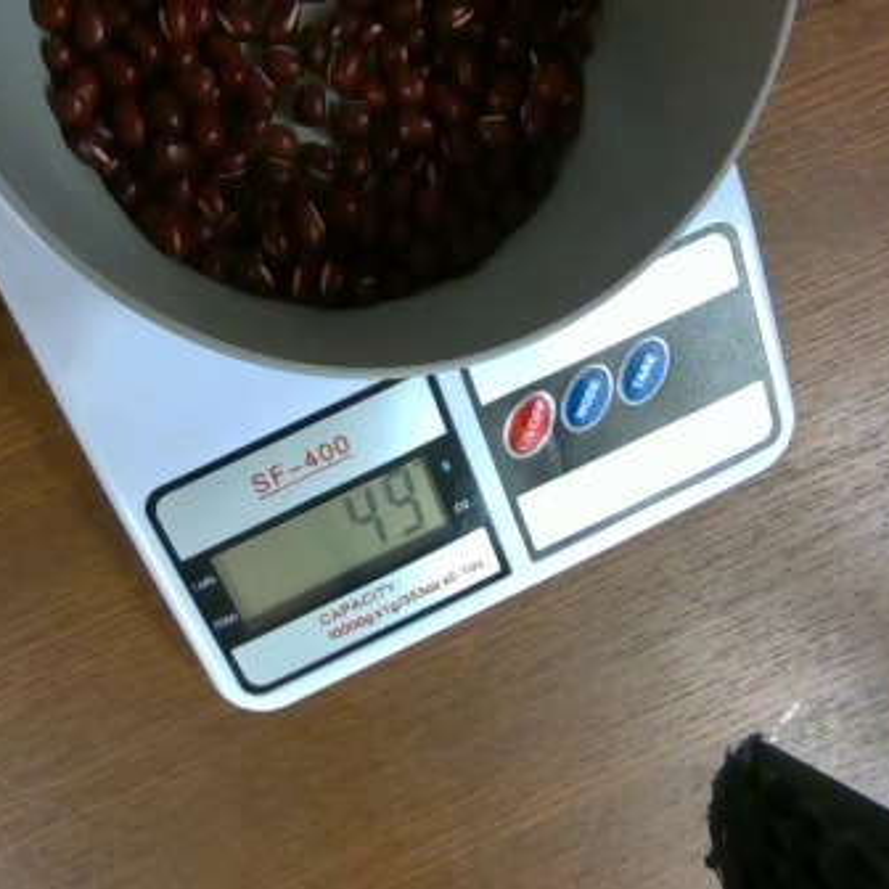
From the tips of the fingers, how far forward along the approach axis is the scale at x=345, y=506? Roughly is fine. Tell me briefly. Close to 10cm.
aligned with the scale within 4cm? yes
